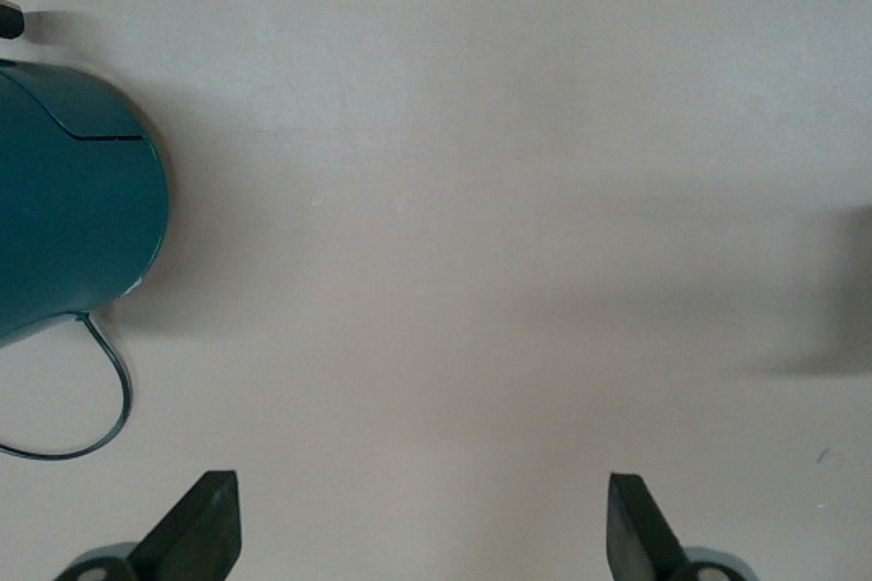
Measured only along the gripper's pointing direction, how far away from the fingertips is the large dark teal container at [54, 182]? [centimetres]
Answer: approx. 28.9 cm
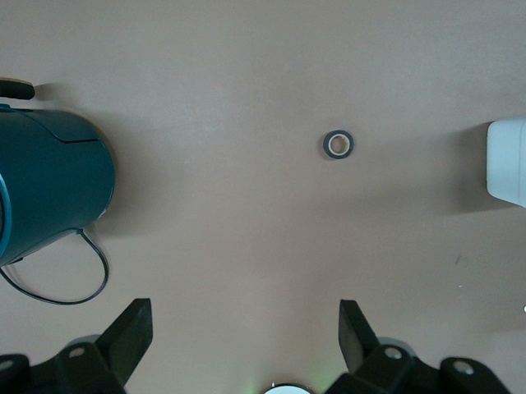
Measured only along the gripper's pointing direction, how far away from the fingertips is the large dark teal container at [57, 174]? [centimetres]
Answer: approx. 30.2 cm
